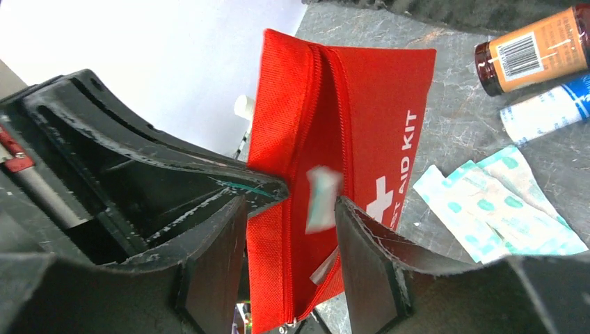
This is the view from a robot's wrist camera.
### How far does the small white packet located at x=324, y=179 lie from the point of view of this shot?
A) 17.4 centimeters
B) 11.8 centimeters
A) 17.4 centimeters

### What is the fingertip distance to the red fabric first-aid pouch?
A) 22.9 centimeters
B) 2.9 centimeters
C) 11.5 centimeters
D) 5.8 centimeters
D) 5.8 centimeters

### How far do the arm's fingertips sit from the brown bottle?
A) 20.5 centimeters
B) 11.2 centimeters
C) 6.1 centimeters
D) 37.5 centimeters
A) 20.5 centimeters

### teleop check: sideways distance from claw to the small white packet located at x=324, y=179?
Right: 1.9 centimeters

